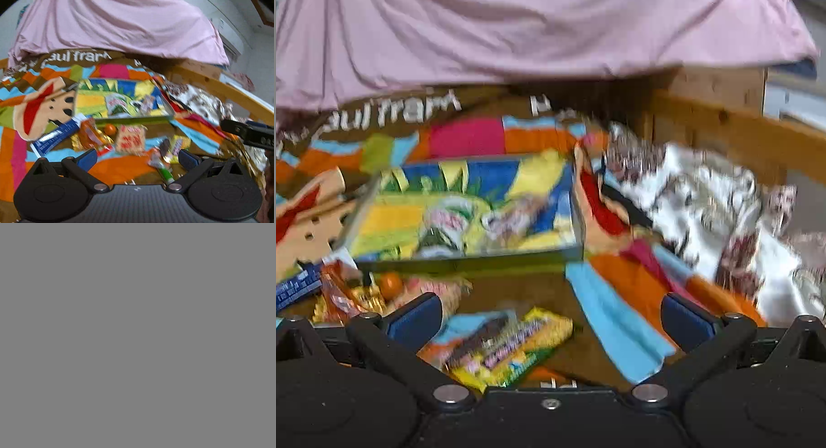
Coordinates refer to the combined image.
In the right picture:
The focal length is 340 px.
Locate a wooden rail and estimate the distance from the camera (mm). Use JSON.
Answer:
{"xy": [773, 145], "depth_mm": 356}

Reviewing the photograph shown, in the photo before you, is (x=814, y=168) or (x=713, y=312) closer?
(x=713, y=312)

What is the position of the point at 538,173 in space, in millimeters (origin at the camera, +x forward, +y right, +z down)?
(582, -23, -86)

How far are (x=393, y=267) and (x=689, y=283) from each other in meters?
0.34

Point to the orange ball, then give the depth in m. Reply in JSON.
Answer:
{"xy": [391, 284], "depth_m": 0.358}

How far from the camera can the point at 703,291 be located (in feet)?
0.82

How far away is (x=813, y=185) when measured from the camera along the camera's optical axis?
0.29m

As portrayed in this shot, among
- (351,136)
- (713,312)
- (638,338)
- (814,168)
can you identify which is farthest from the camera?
(351,136)

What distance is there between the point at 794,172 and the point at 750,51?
0.40m

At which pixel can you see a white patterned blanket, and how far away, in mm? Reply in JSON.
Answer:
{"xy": [728, 209], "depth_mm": 371}

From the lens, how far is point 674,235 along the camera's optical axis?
383mm

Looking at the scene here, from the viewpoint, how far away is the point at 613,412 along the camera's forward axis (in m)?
0.05

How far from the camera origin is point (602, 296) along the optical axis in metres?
0.34

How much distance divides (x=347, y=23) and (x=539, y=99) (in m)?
0.64

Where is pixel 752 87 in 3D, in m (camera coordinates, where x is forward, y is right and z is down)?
(0.421, 0.307, -0.206)

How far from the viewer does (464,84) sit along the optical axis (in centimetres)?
71.4

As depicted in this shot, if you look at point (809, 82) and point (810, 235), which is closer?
point (810, 235)

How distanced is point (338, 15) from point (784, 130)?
44.43 inches

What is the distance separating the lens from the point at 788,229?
0.30m

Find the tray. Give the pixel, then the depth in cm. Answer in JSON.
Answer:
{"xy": [475, 257], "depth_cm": 39.5}

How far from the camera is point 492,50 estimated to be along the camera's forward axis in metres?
0.69

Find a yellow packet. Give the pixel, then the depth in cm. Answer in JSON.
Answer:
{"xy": [511, 343], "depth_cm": 27.4}
